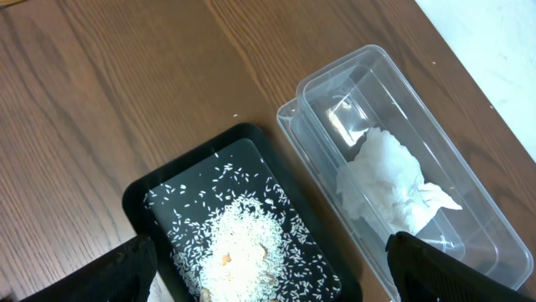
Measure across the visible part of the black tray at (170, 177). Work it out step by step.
Actual size ≈ 19.9 cm
Edge pixels: (168, 286), (308, 207)
Apparent size = sqrt((308 - 168)^2 + (286 - 207)^2) = 161 px
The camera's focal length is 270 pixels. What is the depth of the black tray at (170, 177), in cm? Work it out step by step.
Distance = focal length * actual size / apparent size = 270 * 19.9 / 161 = 33.4 cm
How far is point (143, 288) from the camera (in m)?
0.091
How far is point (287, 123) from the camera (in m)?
0.400
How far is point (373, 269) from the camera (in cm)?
37.1
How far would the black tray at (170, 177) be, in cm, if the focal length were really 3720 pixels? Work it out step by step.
Distance = focal length * actual size / apparent size = 3720 * 19.9 / 161 = 459.8 cm
